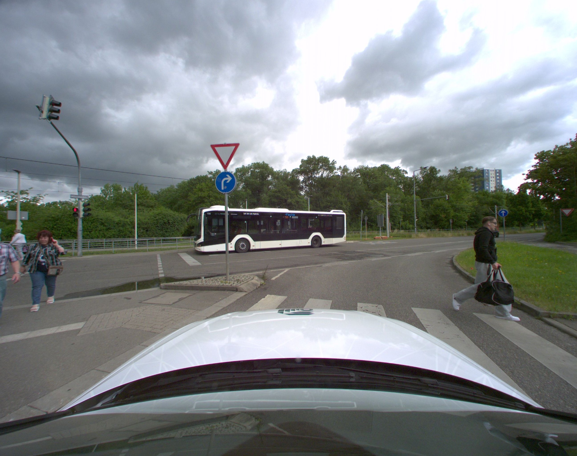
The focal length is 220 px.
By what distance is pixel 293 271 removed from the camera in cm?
772

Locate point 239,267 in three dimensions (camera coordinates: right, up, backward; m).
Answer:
(-2.11, -1.62, -8.64)

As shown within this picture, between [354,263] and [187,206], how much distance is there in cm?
5647

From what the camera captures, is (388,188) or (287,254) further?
(388,188)

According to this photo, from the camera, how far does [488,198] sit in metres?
79.5

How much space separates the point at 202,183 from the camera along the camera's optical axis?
55.8 metres

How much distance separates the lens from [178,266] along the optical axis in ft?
30.2

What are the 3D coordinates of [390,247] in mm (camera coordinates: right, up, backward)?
(7758, -1591, -17034)

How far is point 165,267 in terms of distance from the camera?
8.88m

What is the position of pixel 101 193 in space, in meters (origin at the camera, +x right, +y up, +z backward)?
(-41.74, 7.23, -47.09)

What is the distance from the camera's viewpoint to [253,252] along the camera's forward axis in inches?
557

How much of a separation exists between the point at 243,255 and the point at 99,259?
7.60m

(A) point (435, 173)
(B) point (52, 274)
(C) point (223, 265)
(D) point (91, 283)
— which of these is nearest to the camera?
(B) point (52, 274)

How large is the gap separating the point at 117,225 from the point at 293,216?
81.7ft

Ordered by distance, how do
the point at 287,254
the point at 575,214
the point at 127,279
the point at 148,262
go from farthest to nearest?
1. the point at 575,214
2. the point at 287,254
3. the point at 148,262
4. the point at 127,279

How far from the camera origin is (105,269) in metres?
8.69

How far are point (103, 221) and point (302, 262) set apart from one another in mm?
28257

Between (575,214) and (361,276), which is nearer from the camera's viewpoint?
(361,276)

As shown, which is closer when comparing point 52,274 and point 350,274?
point 52,274

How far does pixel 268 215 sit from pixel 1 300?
12.3 m

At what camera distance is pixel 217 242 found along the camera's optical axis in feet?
43.5

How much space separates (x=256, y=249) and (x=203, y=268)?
6.15m

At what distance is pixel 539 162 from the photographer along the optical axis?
99.8ft
